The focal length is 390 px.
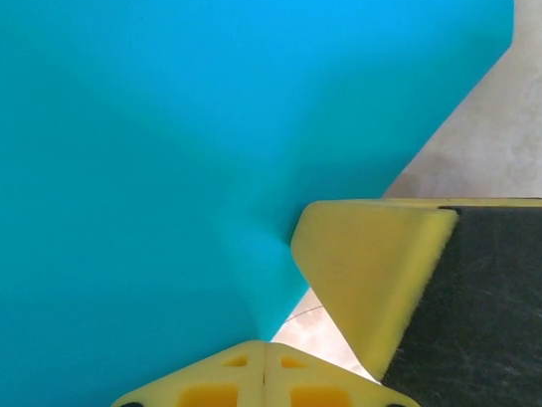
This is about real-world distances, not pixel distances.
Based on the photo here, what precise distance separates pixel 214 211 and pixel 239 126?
0.020m

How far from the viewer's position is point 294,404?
7.1 cm

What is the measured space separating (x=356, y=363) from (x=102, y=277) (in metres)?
0.092

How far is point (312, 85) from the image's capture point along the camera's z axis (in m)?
0.099

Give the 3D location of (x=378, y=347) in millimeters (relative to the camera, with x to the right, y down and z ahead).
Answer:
(19, 25, 67)

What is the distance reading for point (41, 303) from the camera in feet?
0.239

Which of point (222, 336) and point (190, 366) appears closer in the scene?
point (190, 366)

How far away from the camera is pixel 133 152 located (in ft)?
0.256

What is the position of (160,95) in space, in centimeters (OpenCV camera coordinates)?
(-2.2, -2.2, 7.8)

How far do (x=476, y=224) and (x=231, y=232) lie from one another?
0.054m

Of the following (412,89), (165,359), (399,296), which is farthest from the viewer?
(412,89)

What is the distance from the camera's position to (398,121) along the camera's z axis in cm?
11.8

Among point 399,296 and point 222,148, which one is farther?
point 222,148

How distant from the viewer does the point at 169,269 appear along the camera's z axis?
86 mm

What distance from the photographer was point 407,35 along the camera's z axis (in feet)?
0.370

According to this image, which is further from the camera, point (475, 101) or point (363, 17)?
point (475, 101)

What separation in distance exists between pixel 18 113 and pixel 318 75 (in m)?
0.067

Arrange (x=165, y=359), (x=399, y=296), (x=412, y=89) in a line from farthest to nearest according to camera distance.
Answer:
(x=412, y=89), (x=165, y=359), (x=399, y=296)

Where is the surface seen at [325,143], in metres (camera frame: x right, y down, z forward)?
(0.014, -0.016, 0.104)

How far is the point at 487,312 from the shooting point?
5.9cm

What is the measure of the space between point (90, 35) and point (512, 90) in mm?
147

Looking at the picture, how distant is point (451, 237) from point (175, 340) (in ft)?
0.207

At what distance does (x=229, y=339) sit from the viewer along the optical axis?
0.320 feet
